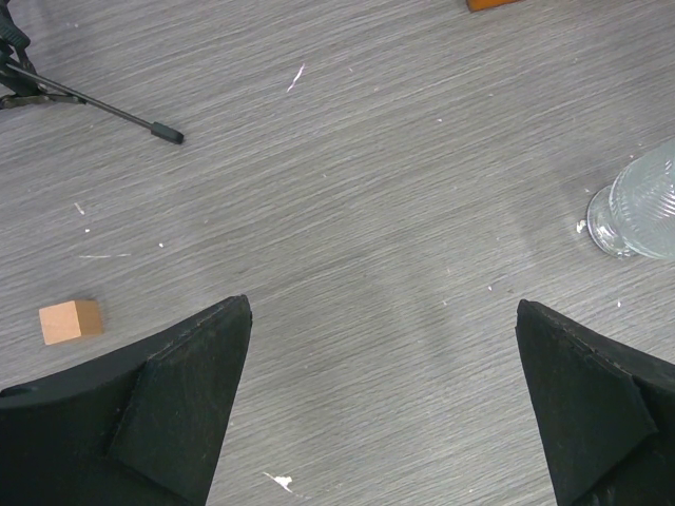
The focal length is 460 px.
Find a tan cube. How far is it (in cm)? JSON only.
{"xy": [72, 318], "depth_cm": 29.8}
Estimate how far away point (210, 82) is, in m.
0.34
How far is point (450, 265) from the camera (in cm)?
33.1
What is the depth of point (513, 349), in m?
0.32
